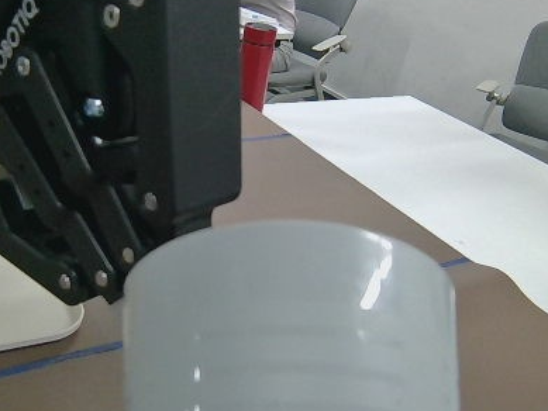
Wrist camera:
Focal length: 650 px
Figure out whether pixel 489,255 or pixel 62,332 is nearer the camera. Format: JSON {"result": "pixel 62,332"}
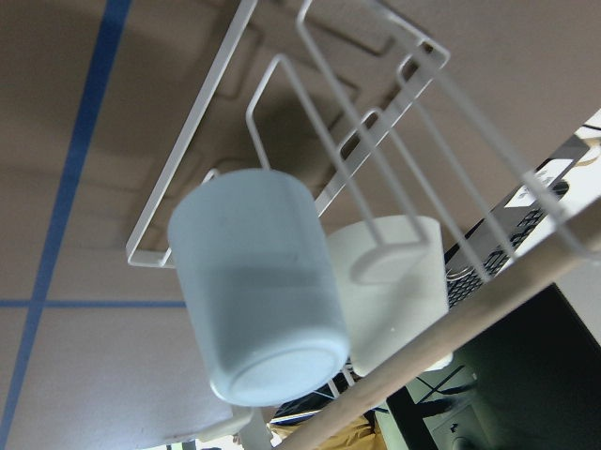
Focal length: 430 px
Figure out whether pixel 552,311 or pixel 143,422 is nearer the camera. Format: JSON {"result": "pixel 552,311"}
